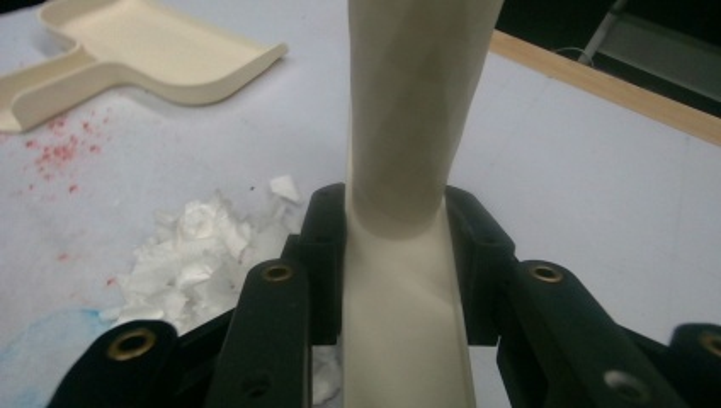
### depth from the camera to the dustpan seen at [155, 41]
It's 304 mm away.

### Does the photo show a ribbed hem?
no

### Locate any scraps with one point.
[199, 247]

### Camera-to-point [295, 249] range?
About 80 mm from the camera.

